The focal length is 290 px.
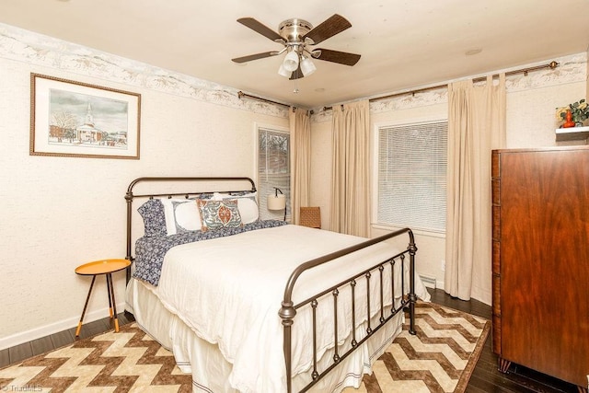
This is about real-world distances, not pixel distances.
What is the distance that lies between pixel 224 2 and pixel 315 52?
2.30ft

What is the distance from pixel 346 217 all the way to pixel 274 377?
3.21m

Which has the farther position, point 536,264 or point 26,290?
point 26,290

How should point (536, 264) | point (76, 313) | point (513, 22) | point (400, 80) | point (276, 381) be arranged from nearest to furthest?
point (276, 381) < point (536, 264) < point (513, 22) < point (76, 313) < point (400, 80)

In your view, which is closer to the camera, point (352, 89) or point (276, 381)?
point (276, 381)

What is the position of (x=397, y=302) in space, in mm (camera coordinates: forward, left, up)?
(2449, -857, -884)

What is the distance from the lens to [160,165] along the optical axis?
10.7 ft

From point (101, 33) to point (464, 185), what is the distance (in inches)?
152

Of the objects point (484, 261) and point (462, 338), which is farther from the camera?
point (484, 261)

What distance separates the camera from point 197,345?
199cm

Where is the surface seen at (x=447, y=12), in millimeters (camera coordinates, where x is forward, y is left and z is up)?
(2115, -1105, 1328)

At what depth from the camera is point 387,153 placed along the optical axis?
4.17 m

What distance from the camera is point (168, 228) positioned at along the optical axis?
9.36 ft

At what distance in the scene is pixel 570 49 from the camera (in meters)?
2.71

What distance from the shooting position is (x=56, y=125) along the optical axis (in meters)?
2.59

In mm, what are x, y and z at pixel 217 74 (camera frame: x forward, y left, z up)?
(3383, 886, 1412)

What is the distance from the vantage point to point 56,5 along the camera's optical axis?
207 cm

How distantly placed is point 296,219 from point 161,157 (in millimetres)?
2198

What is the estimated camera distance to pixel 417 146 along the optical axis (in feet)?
12.8

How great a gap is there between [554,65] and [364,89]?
6.32 feet

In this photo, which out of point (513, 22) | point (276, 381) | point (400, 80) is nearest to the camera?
point (276, 381)

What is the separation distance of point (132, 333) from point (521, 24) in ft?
13.5

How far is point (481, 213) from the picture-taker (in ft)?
10.6
